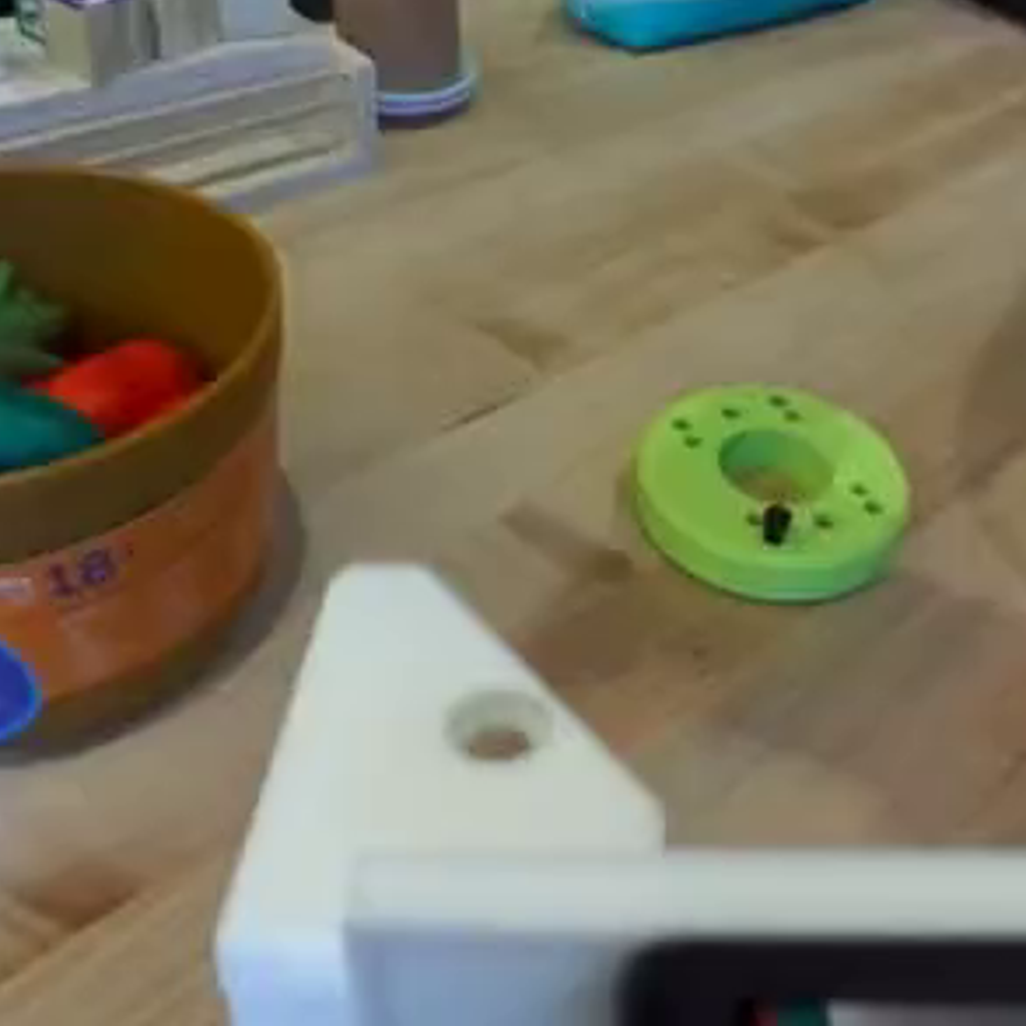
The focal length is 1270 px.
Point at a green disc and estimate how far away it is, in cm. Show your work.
Position in the image: (761, 463)
Opposite edges: (635, 493), (908, 493)
Size in pixels = 908 - 635 = 273 px
Actual size ≈ 8.8 cm
Depth = focal length * actual size / size in pixels = 1270 * 8.8 / 273 = 40.9 cm
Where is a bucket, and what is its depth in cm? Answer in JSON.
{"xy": [1, 607], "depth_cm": 27.7}
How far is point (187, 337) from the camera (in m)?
0.372
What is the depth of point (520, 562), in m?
0.393
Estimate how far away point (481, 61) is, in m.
0.678
